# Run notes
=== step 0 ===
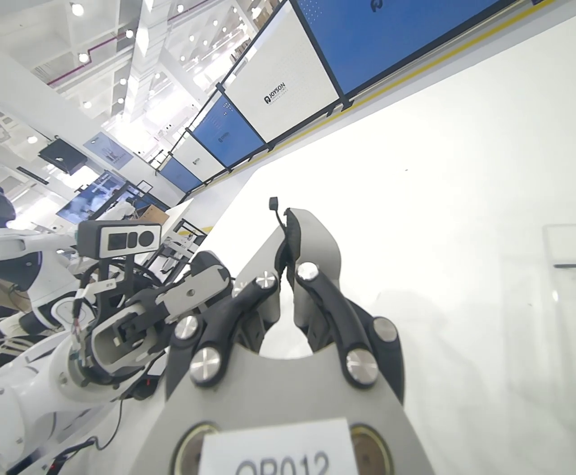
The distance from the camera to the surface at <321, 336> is eight centimetres.
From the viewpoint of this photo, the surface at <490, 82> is twenty-seven centimetres away.
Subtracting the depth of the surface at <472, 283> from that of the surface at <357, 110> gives one hundred seventy-six centimetres.
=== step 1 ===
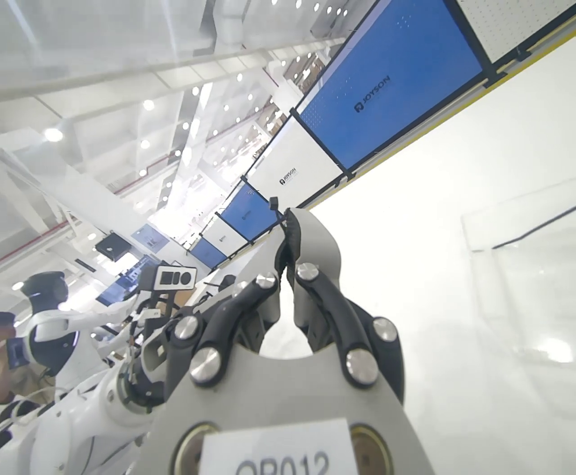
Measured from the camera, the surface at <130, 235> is four hundred forty-five centimetres away.
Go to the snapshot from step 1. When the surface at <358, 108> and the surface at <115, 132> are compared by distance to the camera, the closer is the surface at <358, 108>.
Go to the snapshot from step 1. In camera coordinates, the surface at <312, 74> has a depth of seven hundred forty-six centimetres.
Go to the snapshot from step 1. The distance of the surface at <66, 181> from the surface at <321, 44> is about eight hundred fifty-eight centimetres.
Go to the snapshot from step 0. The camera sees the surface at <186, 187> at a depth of four hundred fifty-one centimetres.
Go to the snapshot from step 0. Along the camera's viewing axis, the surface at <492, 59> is thirty centimetres out.
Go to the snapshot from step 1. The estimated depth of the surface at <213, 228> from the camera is four hundred one centimetres.
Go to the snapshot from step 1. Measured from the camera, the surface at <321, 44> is seven hundred twenty-four centimetres away.
